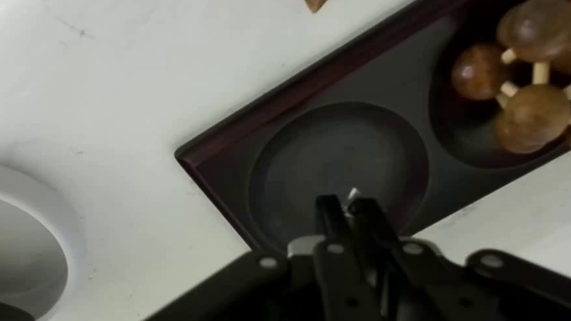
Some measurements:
what is distance between the dark tray at pixel (345, 158) and the surface at (185, 207)
Answer in inches. Round it. Number only.
Answer: 3
What distance is the surface at (49, 152) from the camera at (inches)? Round it. Number only.
Answer: 8
What is the distance between the camera and the dark tray at pixel (345, 158) (inches)? Round it. Number only.
Answer: 9
Of the two, the surface at (275, 278) and the surface at (124, 112), which one is farther back?
Answer: surface at (124, 112)
How much distance lies between the surface at (178, 300) and the surface at (284, 141), point to point (inches)? Round it. Number only.
Answer: 5
I'm wondering how far the surface at (272, 276) is from the surface at (49, 152). Answer in inches. Round it. Number only.
Answer: 6
Which one is closer up, the surface at (178, 300) or the surface at (284, 141)?
Answer: surface at (178, 300)
